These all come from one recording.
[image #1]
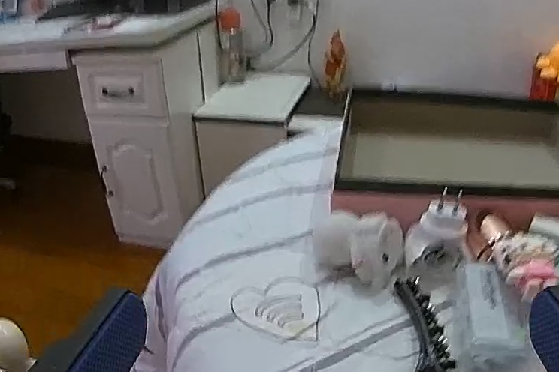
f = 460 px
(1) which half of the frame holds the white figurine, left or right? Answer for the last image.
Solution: right
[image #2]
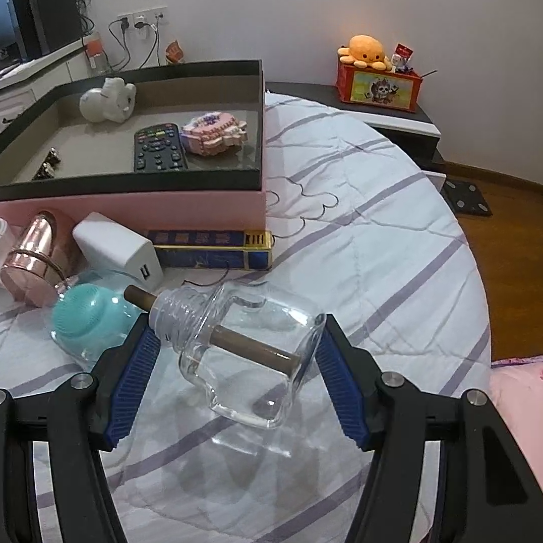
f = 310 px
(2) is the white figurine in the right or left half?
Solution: left
